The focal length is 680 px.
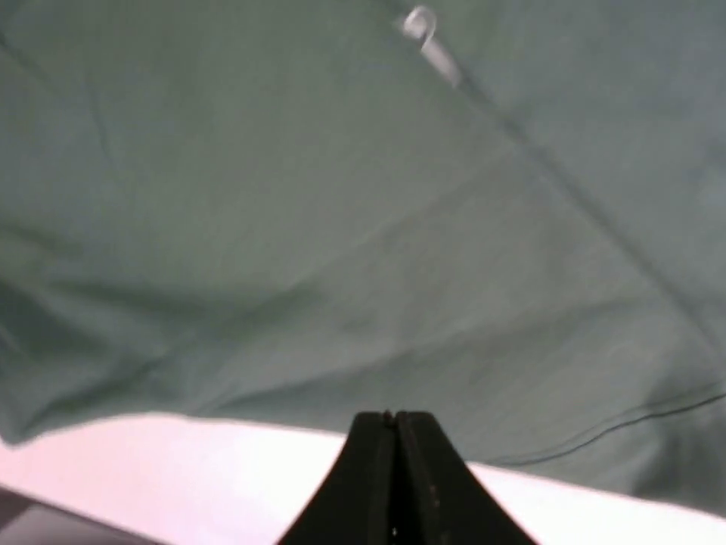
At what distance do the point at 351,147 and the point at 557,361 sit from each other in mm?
99

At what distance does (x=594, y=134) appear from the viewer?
0.210 m

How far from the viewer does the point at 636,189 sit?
21.2 centimetres

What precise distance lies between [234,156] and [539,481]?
0.156 metres

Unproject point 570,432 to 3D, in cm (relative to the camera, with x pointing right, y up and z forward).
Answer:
(7.1, -5.5, 23.5)

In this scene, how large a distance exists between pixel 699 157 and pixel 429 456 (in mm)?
156

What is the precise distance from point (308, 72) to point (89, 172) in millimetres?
88

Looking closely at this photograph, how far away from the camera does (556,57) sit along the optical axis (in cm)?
20.8

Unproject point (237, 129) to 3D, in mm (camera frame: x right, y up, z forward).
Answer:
(-42, 47, 230)

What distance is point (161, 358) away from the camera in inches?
10.03

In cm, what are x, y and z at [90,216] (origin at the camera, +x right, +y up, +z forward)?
(-9.8, 2.0, 25.0)

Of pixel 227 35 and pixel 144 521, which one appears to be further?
pixel 144 521

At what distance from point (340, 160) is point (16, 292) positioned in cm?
13.7

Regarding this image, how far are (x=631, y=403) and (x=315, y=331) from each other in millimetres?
110

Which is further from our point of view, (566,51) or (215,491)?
(215,491)

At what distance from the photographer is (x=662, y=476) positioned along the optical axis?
0.753 feet

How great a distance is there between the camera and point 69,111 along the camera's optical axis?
242 mm

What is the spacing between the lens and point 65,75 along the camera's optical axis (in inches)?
9.44

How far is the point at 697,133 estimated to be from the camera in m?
0.205

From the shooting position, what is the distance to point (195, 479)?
0.270 metres
